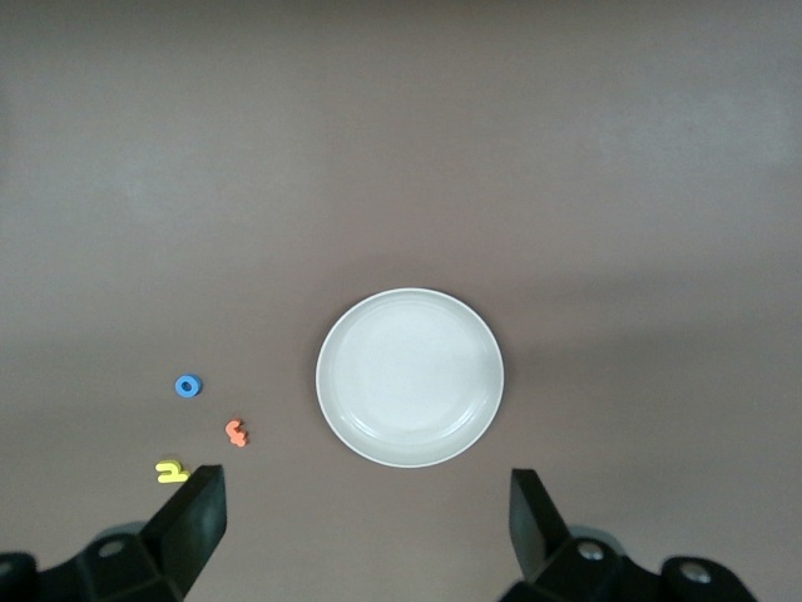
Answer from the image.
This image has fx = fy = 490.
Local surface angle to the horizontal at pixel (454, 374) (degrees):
2
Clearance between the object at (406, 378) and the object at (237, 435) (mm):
96
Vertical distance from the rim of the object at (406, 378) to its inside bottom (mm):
21
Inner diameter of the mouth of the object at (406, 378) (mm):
188
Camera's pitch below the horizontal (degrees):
80
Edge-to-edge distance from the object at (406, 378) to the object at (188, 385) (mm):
130
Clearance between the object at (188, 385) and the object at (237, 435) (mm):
47
